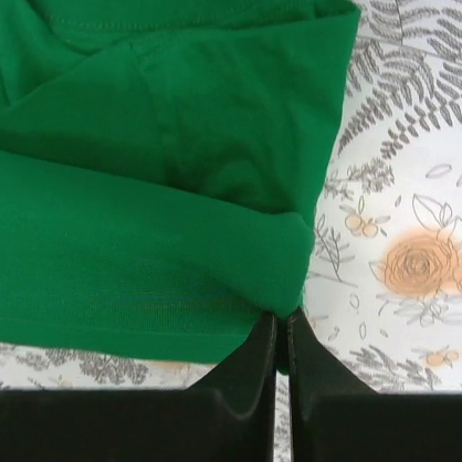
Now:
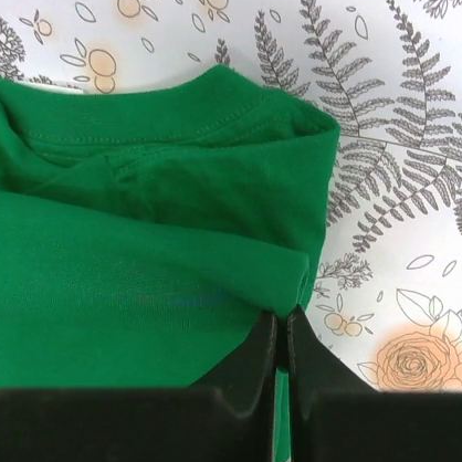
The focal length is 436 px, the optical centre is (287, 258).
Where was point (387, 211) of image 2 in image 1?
[416, 121]
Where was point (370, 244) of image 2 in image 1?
[397, 152]
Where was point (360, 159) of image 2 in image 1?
[399, 68]
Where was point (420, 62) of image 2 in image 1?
out of view
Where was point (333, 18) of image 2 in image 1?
out of view
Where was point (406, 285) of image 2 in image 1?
[422, 192]
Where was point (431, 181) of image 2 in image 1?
[460, 95]
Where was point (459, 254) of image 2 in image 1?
out of view
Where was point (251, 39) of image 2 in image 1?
out of view
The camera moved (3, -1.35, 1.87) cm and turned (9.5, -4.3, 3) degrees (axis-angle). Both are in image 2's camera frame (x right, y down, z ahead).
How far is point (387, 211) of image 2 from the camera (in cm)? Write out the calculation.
Same point in image 1: (416, 121)
Lens distortion: small
Without the rotation = (416, 121) rotated by (-9.5, 4.3, -3) degrees = (441, 188)
Parallax in x = 441 - 387 = 54 px
Pixels from centre = 441 - 287 = 154 px
Depth = (focal length * move right - pixels from centre * move ahead) / parallax = (436 * 3 - 154 * 1.87) / 54 = (1308 - 287.98) / 54 = 1020.02 / 54 = 18.9 cm
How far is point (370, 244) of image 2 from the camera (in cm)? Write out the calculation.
Same point in image 1: (397, 152)
Lens distortion: small
Without the rotation = (397, 152) rotated by (-9.5, 4.3, -3) degrees = (425, 218)
Parallax in x = 425 - 370 = 55 px
Pixels from centre = 425 - 287 = 138 px
Depth = (focal length * move right - pixels from centre * move ahead) / parallax = (436 * 3 - 138 * 1.87) / 55 = (1308 - 258.06) / 55 = 1049.94 / 55 = 19.1 cm
